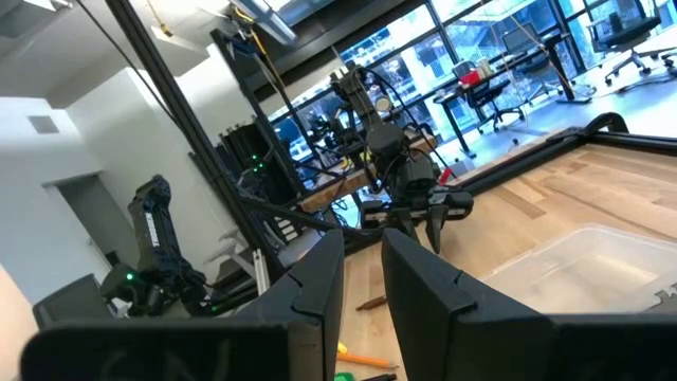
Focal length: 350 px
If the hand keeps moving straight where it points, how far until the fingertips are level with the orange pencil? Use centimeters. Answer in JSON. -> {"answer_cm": 24}
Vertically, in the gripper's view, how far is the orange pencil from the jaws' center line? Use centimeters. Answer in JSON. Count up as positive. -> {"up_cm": -30}
